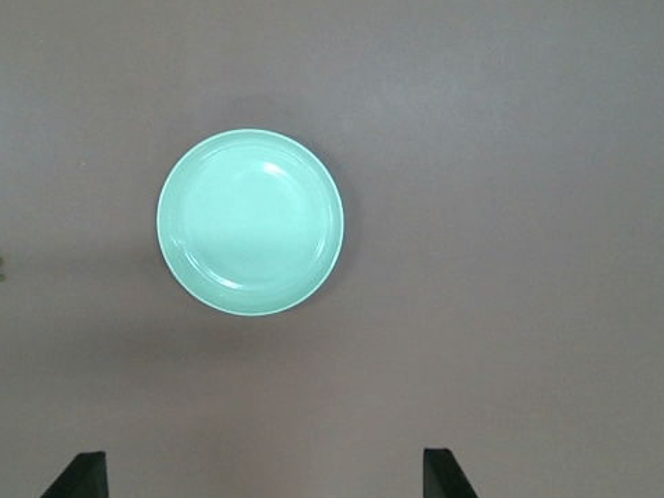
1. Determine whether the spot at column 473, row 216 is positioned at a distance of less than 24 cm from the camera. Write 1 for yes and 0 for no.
0
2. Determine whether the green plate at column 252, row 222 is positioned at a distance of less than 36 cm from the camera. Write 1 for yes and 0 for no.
0
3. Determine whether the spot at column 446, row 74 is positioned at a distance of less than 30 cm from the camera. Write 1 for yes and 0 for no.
0
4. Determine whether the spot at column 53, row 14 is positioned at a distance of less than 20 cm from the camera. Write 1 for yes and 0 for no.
0
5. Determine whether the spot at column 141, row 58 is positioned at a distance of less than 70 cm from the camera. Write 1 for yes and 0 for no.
1
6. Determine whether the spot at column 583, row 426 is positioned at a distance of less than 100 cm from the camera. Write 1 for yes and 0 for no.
1
